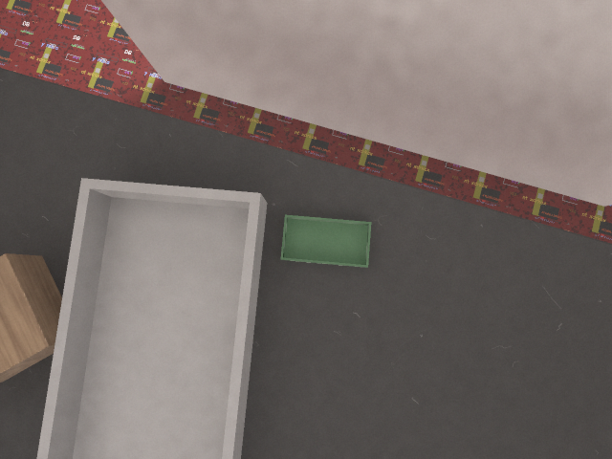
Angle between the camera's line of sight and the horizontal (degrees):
83
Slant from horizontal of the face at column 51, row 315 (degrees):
90
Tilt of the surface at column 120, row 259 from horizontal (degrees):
0
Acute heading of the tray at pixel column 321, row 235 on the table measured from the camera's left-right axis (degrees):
5
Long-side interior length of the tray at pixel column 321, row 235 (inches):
3.0
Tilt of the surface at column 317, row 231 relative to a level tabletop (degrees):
0
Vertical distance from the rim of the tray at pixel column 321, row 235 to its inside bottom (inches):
0.3
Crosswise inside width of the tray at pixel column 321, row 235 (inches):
1.5
